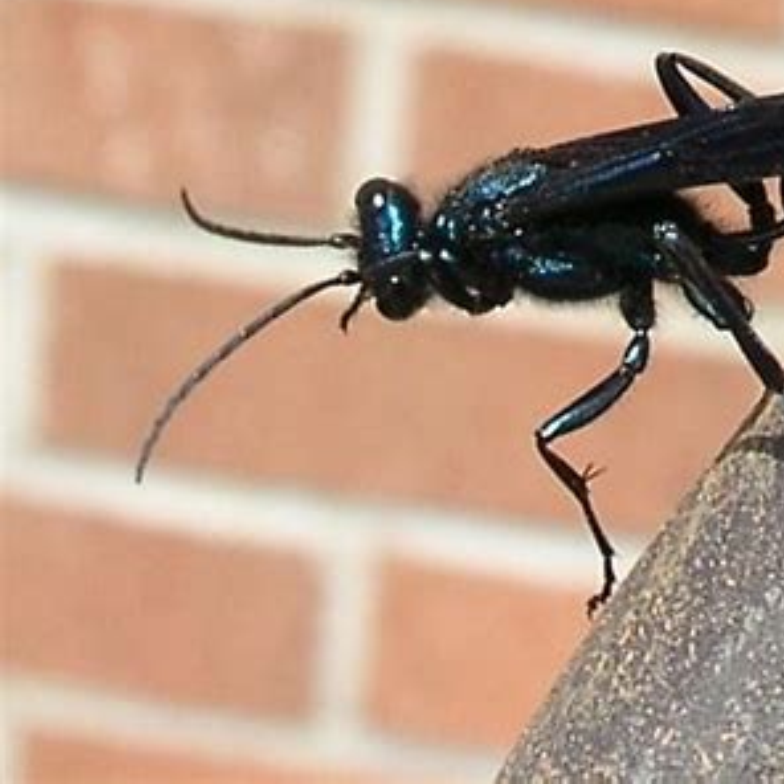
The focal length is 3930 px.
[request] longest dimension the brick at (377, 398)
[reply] 0.185 metres
